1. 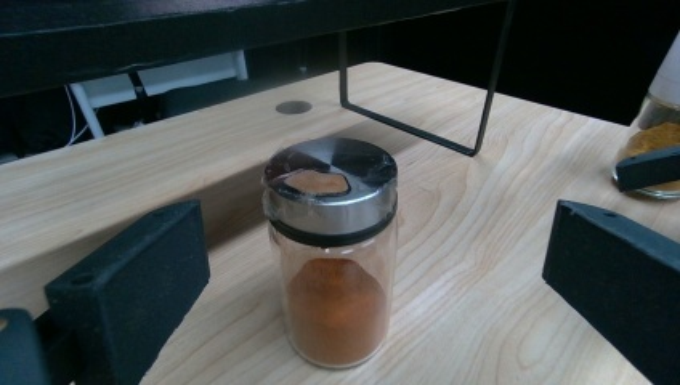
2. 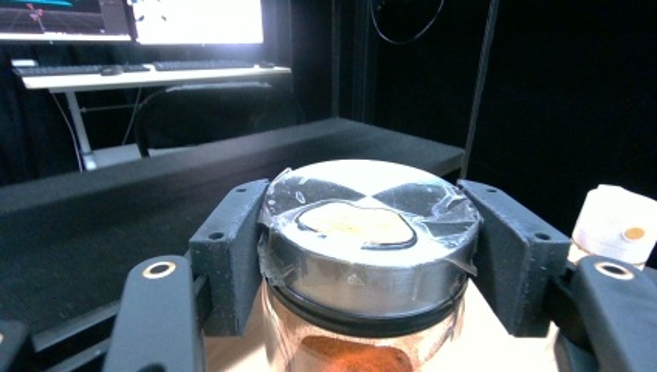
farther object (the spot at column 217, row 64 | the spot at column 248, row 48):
the spot at column 248, row 48
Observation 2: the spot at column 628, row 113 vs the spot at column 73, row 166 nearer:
the spot at column 628, row 113
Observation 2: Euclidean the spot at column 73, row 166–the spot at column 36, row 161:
15.7cm
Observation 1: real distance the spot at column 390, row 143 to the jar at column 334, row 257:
22.9cm
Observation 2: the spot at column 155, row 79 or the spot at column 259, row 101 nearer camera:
the spot at column 259, row 101
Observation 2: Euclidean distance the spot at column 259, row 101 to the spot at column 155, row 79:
82.0cm
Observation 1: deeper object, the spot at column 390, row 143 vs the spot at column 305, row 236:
the spot at column 390, row 143
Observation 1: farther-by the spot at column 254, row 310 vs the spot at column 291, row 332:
2.5cm
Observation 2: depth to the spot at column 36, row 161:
174.0cm
